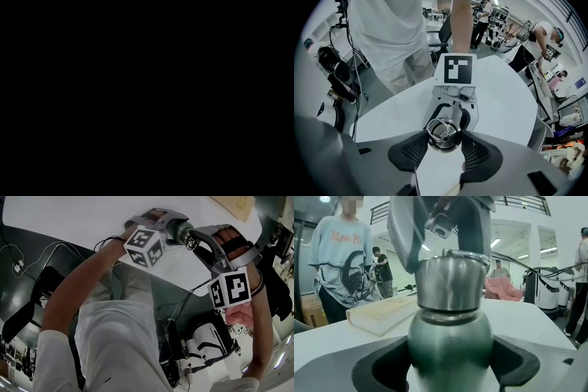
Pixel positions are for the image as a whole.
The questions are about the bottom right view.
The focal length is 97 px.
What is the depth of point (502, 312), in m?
0.298
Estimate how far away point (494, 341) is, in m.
0.086
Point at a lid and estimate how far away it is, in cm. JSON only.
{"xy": [452, 277], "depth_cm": 6.3}
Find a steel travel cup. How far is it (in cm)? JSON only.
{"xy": [450, 345], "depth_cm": 6.4}
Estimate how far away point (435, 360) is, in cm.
6.5
